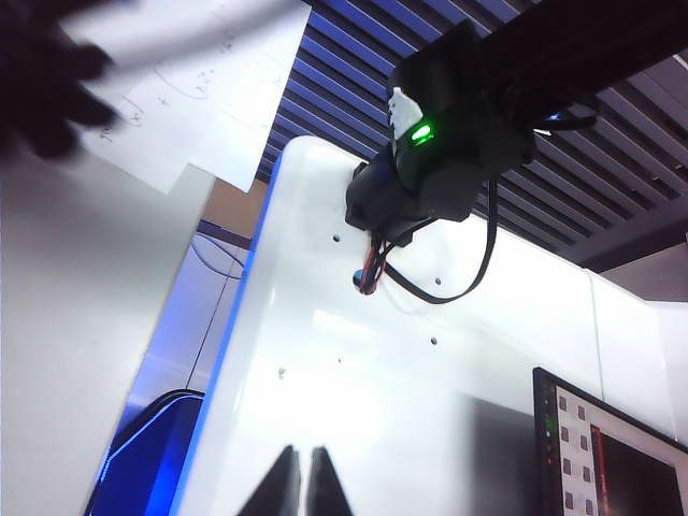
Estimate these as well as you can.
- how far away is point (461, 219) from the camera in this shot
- Roughly 321 mm.
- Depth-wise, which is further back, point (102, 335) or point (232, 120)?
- Point (232, 120).
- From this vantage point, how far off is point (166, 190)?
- Roughly 302 mm.
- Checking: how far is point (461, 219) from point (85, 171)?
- Roughly 229 mm.
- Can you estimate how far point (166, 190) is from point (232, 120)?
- Roughly 78 mm.
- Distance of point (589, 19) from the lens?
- Roughly 217 mm.
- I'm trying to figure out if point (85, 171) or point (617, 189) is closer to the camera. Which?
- Point (85, 171).
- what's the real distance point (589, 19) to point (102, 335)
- Roughly 279 mm.
